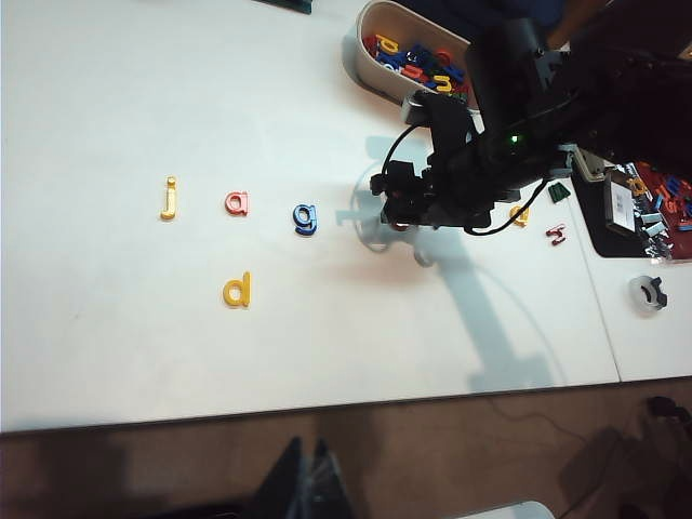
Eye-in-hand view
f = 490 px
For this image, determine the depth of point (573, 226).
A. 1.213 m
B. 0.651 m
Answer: B. 0.651 m
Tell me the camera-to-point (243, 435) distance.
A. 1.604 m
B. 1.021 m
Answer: B. 1.021 m
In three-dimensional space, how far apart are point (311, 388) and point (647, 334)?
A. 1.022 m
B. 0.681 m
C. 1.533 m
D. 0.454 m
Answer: D. 0.454 m
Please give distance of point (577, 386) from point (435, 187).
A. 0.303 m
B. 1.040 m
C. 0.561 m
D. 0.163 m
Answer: A. 0.303 m
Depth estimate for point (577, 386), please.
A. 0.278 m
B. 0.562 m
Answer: B. 0.562 m
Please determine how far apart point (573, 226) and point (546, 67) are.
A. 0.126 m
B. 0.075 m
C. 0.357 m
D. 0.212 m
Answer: C. 0.357 m
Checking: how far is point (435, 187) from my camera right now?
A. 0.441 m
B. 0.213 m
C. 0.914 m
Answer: A. 0.441 m
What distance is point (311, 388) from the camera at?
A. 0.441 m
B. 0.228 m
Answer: A. 0.441 m
